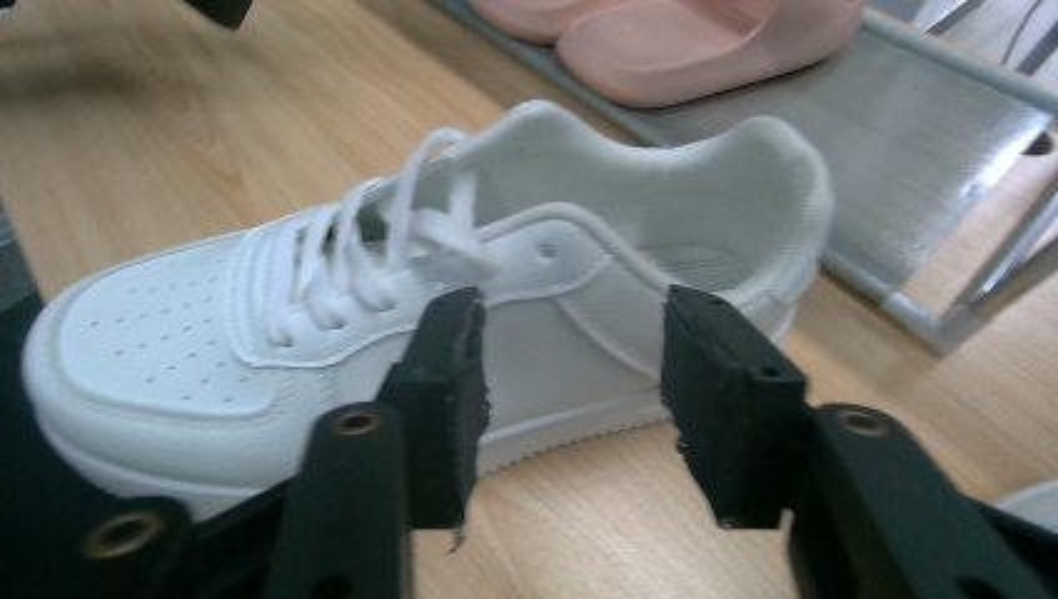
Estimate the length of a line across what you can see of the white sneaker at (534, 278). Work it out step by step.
Actual size ≈ 25.3 cm
Edges: (41, 426), (830, 190)
Size in the image = √((830 - 41)² + (426 - 190)²) = 824 px
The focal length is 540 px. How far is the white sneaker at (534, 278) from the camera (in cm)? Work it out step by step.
Distance from the camera = focal length · actual size / size in the image = 540 · 25.3 / 824 = 16.6 cm
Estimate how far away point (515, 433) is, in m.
0.182
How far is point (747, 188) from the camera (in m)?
0.197
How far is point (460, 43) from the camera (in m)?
0.384
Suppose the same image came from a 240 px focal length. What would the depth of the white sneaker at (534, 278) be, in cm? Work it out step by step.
Distance from the camera = focal length · actual size / size in the image = 240 · 25.3 / 824 = 7.4 cm
